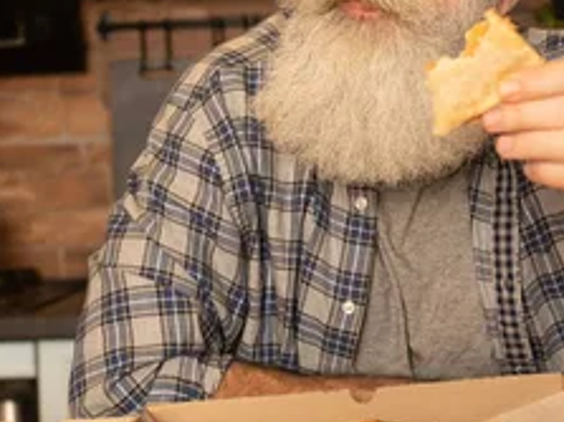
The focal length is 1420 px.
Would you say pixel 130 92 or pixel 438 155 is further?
pixel 130 92

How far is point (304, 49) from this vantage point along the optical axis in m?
1.81

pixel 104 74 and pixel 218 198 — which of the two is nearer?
pixel 218 198

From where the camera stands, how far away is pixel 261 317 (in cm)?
183

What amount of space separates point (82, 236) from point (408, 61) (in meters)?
1.76

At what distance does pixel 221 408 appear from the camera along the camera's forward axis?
1.13 m

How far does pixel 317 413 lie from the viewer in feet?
3.79

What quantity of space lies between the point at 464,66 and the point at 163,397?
0.57 m

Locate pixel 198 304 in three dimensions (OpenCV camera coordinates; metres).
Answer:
(-0.10, 0.11, 1.71)

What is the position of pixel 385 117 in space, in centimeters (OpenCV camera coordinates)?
(13, -12, 177)

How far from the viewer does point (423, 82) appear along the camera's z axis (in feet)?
5.95

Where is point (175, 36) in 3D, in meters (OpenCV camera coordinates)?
(-0.26, -0.42, 3.39)

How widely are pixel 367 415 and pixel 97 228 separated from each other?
2.33m

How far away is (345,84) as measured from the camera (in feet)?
5.84

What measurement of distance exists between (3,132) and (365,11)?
1.83m

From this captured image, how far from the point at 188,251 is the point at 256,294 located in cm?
12

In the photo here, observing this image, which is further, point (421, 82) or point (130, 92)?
point (130, 92)

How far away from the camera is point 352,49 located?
1.80m

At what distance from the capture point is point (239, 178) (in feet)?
5.99

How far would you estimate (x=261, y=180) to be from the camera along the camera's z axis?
1842 millimetres

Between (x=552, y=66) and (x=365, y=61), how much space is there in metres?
0.68
